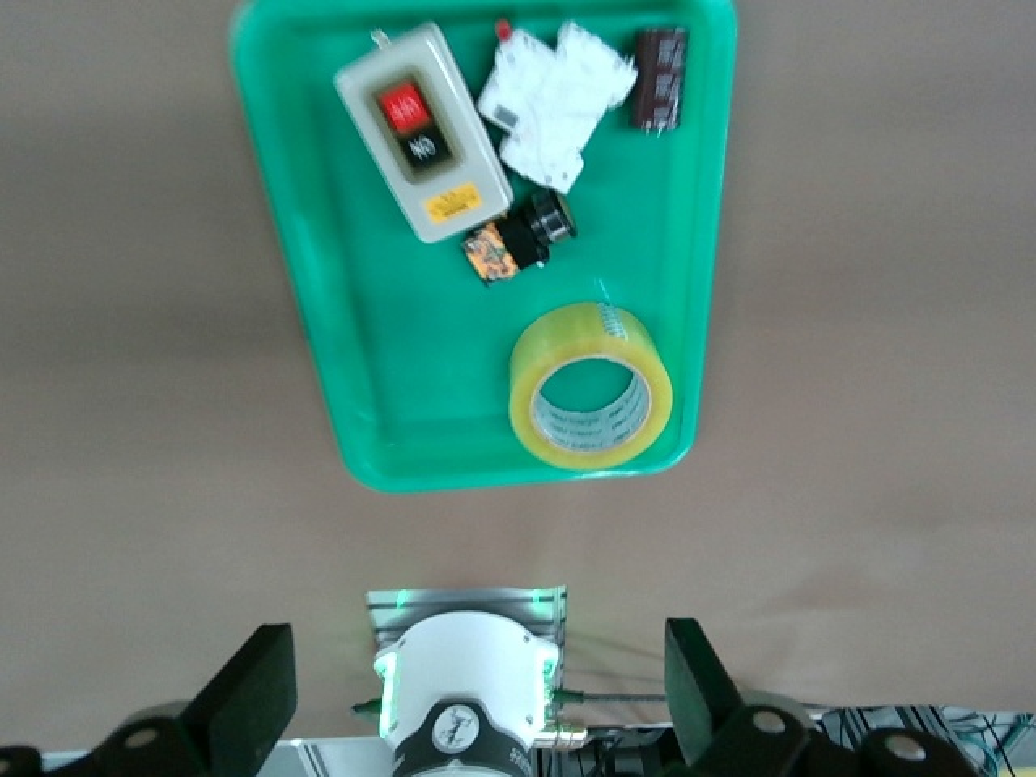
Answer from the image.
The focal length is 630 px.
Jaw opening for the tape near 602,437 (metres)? 0.104 metres.
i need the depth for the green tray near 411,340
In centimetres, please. 44.4 centimetres.
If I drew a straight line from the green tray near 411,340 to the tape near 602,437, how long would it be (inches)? 6.0 inches.
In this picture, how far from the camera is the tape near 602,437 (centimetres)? 45.3 centimetres.
